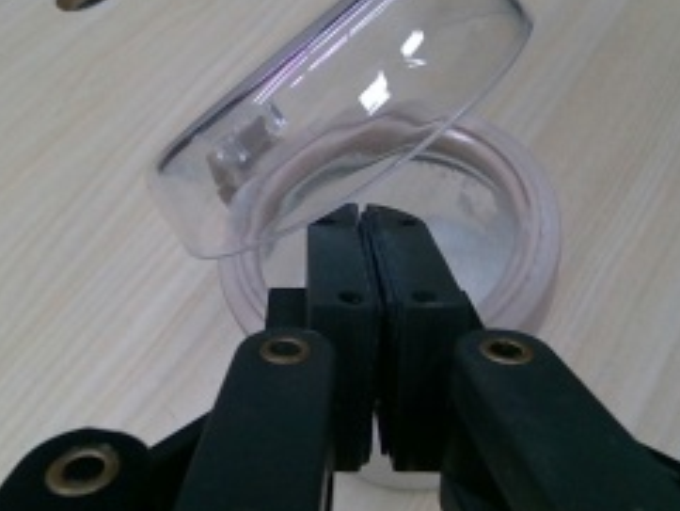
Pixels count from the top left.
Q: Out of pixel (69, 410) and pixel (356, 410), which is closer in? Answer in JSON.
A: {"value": "pixel (356, 410)"}
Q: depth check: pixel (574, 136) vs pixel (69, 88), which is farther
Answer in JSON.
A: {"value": "pixel (69, 88)"}
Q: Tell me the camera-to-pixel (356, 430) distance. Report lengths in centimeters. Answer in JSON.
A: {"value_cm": 8.2}
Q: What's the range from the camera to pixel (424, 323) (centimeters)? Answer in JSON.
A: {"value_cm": 7.9}
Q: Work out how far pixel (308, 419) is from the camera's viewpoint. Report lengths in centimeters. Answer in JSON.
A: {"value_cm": 6.2}
